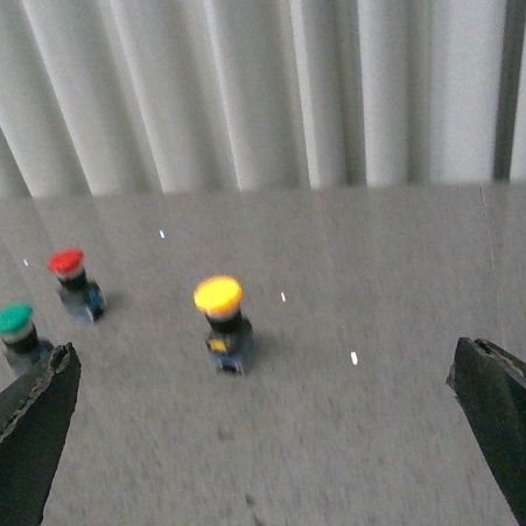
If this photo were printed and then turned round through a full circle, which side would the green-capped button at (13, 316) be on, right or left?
left

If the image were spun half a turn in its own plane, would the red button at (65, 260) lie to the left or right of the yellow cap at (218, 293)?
right

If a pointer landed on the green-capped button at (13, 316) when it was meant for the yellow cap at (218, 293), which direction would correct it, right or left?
right

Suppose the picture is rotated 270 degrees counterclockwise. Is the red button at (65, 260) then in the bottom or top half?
top

